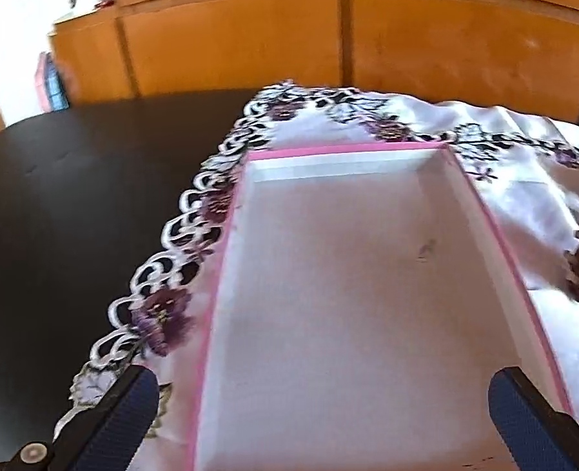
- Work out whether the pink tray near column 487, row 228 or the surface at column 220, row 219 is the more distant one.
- It's the surface at column 220, row 219.
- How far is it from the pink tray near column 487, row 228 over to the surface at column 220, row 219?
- I get 22.0 cm.
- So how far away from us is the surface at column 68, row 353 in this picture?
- Its depth is about 25.4 cm.
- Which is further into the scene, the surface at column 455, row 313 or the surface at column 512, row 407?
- That's the surface at column 455, row 313.
